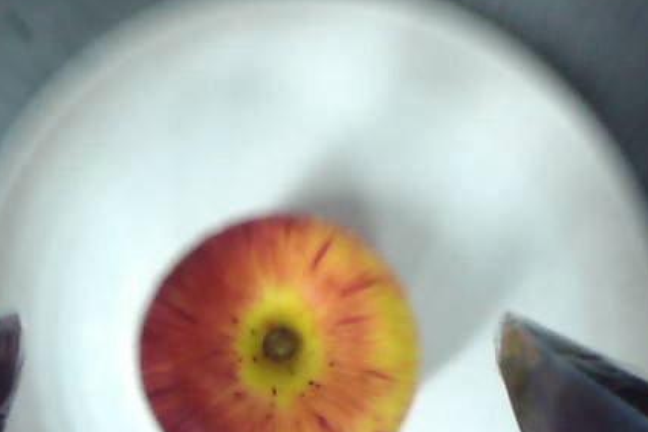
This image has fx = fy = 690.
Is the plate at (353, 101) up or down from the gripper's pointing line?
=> Up.
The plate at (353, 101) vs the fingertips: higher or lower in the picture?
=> Higher.
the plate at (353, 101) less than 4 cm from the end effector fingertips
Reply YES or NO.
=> NO.
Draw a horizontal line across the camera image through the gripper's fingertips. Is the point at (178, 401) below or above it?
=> Below.
